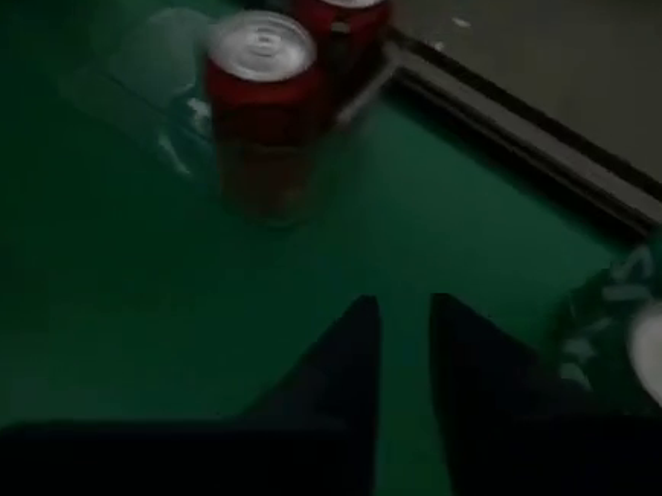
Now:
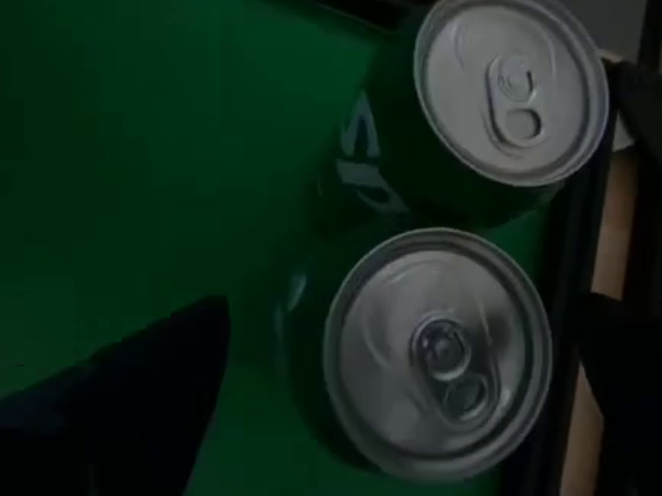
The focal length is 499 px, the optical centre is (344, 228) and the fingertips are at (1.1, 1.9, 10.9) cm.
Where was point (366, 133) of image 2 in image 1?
[643, 267]
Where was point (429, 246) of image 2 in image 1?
out of view
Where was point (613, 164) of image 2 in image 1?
out of view
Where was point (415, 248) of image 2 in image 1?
out of view
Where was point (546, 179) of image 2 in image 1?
out of view
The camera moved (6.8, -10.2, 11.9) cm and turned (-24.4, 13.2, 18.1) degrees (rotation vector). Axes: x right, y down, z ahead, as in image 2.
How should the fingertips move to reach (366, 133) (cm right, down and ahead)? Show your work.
Same point in image 1: (643, 267)
Lens distortion: small
Corrected for the turn = (643, 267) rotated by (24.4, -13.2, -18.1) degrees = (488, -22)
Parallax in y = -22 − 133 = -155 px
Pixels from centre = -22 − 228 = -250 px
Depth = (focal length × move down − pixels from centre × move ahead) ÷ parallax = (499 × (-10.2) − (-250) × 11.9) ÷ (-155) = (-5089.8 − (-2975)) ÷ (-155) = -2114.8 ÷ (-155) = 13.6 cm
Right of the camera = (x − centre x) × depth ÷ focal length = (366 − 344) × 13.6 ÷ 499 = 0.6 cm
Down from the camera = (y − centre y) × depth ÷ focal length = (133 − 228) × 13.6 ÷ 499 = -2.6 cm
Offset = (right, down, depth) − fingertips = (0.6, -2.6, 13.6) − (1.1, 1.9, 10.9) = (-0.5, -4.5, 2.7) cm
Between the fingers? no
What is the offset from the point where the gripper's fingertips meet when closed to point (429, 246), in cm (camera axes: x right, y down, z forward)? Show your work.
Same point in image 1: out of view, so can't triangulate
Depth by eye ≈ 11.5 cm
Right of the camera = (x − centre x) × depth ÷ focal length = (429 − 344) × 11.5 ÷ 499 = 2.0 cm
Down from the camera = (y − centre y) × depth ÷ focal length = (246 − 228) × 11.5 ÷ 499 = 0.4 cm
Offset = (right, down, depth) − fingertips = (2.0, 0.4, 11.5) − (1.1, 1.9, 10.9) = (0.9, -1.5, 0.6) cm
Between the fingers? maybe
